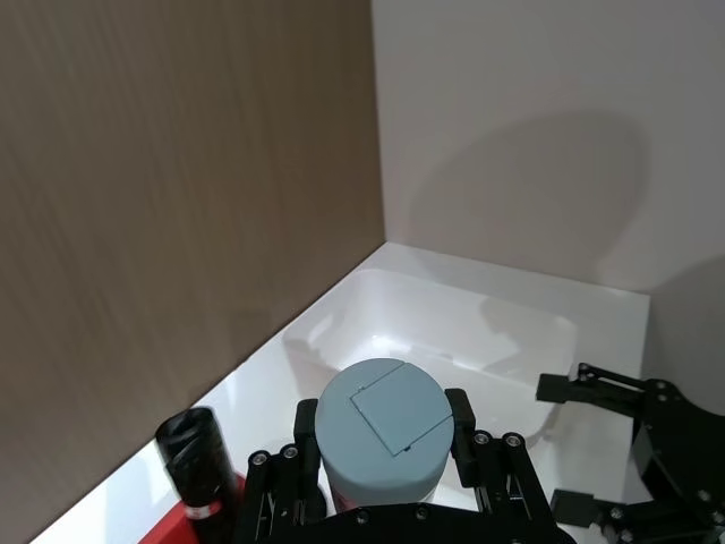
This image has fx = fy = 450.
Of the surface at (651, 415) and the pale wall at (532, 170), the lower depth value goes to the surface at (651, 415).
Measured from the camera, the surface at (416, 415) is 0.167 m away.
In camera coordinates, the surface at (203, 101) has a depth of 0.509 m.
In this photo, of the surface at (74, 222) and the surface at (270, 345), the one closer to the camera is the surface at (74, 222).
